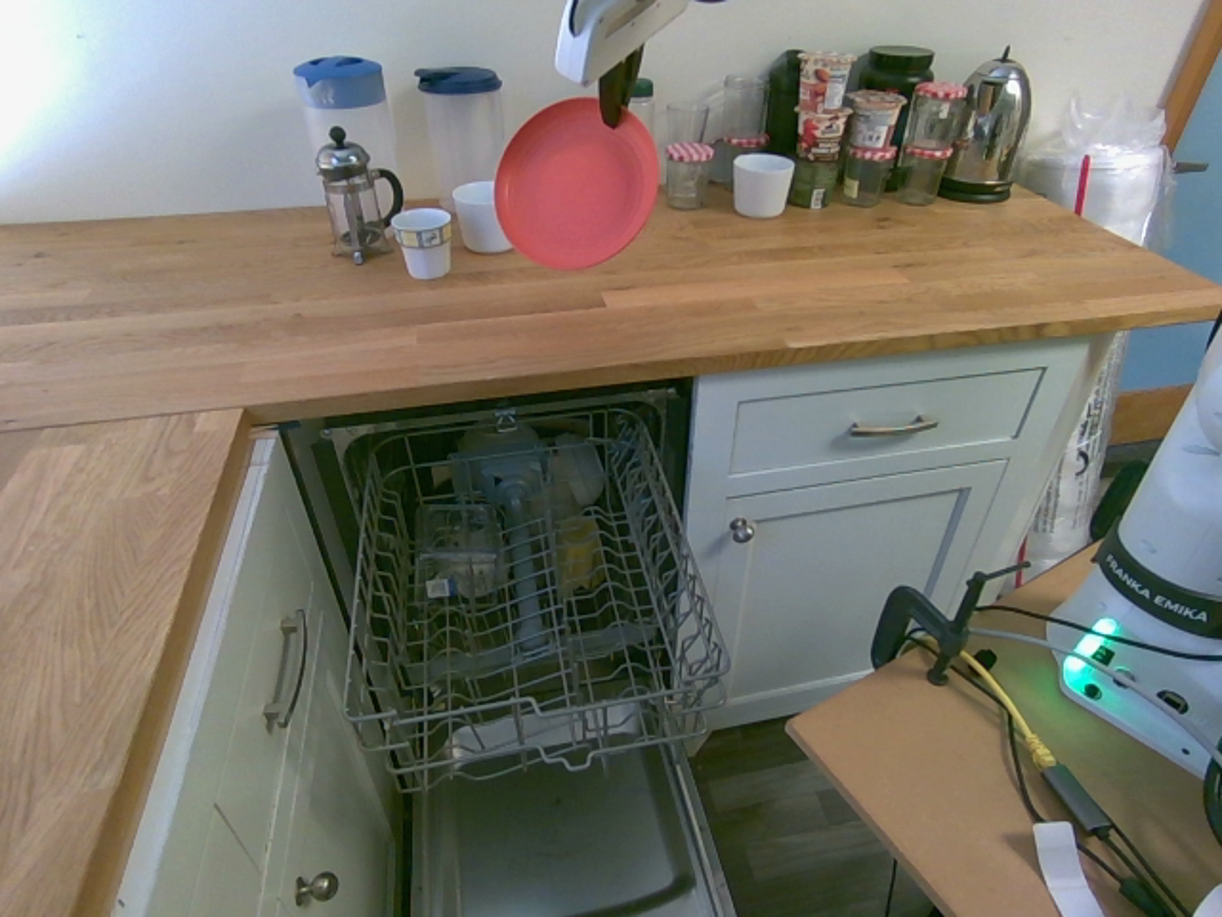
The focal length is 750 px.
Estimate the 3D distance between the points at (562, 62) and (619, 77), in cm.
9.6
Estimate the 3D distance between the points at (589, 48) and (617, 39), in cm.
4.9
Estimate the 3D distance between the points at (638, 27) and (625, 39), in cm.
2.3
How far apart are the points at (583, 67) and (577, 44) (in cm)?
2.0
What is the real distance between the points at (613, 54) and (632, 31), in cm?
3.2
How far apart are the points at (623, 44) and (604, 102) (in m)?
0.10
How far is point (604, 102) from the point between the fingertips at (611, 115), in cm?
2.4
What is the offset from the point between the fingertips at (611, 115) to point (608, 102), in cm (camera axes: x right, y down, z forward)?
-0.4, -0.3, -2.6
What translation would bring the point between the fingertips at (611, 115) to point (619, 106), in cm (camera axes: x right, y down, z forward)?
0.8, 0.2, -2.7
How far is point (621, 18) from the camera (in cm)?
69.3
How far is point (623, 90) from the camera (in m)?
0.80
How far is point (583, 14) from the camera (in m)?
0.66
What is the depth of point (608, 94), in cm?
80.3
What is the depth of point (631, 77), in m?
0.80
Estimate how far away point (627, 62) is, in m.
0.77
